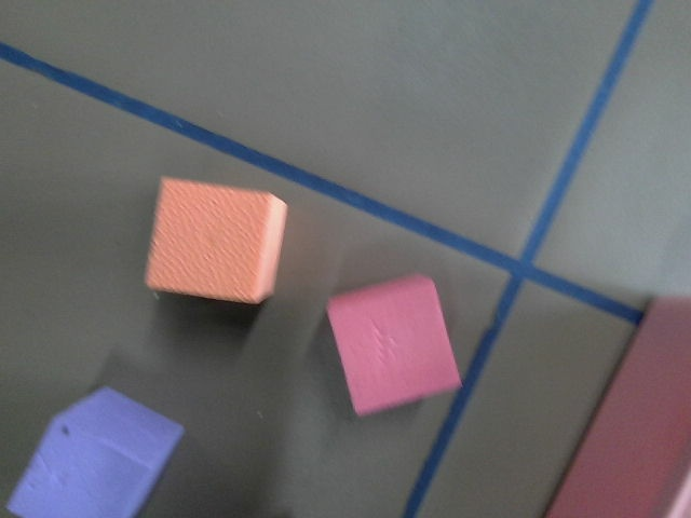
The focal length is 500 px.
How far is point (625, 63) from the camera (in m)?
0.302
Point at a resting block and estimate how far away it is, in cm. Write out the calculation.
Pixel: (104, 450)
Edges: (41, 439), (147, 495)
Apparent span = √((147 − 41)² + (495 − 439)²) = 120 px
Real span ≈ 6.0 cm
Distance from the camera = focal length × real span ÷ apparent span = 500 × 6.0 ÷ 120 = 25.0 cm
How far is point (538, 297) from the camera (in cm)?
30.6
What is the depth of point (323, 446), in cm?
30.9
